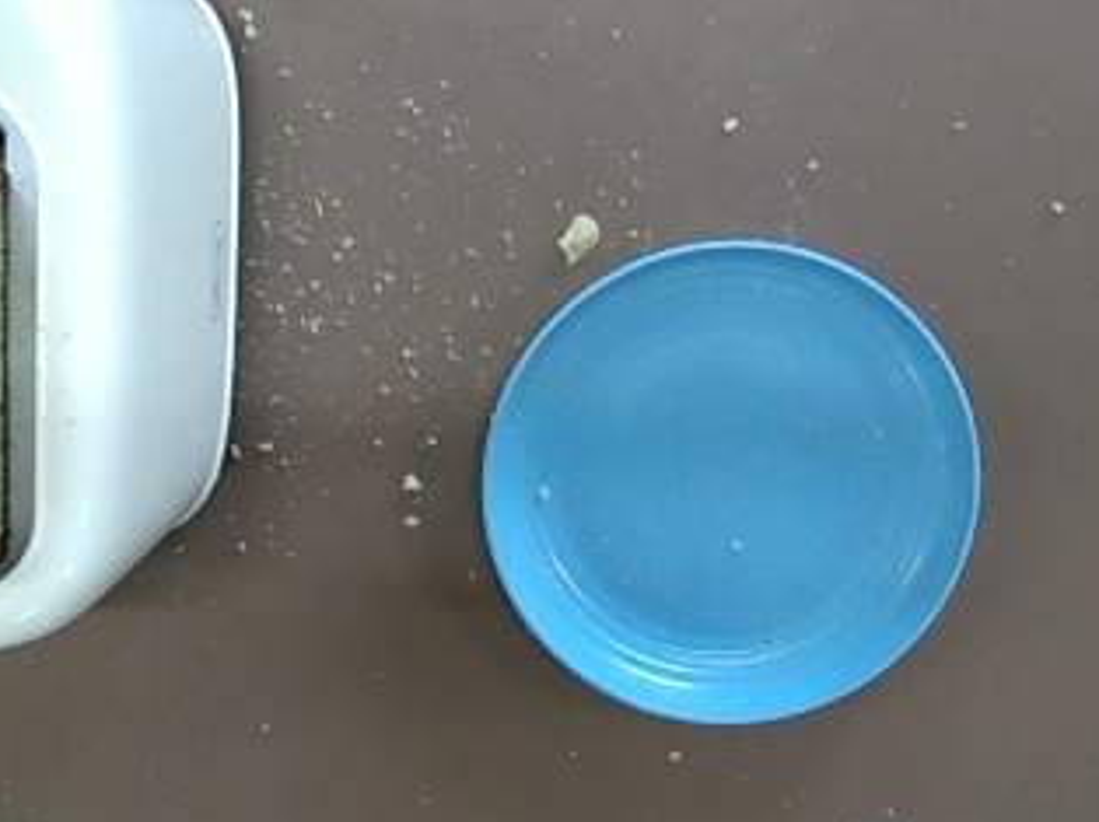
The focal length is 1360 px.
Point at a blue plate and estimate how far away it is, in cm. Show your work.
Pixel: (729, 452)
Endpoints: (484, 482), (978, 482)
Apparent span = 978 − 484 = 494 px
Physical span ≈ 19.7 cm
Depth = focal length × physical span ÷ apparent span = 1360 × 19.7 ÷ 494 = 54.2 cm
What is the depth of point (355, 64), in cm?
53.5
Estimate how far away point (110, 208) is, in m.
0.39
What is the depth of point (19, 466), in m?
0.40
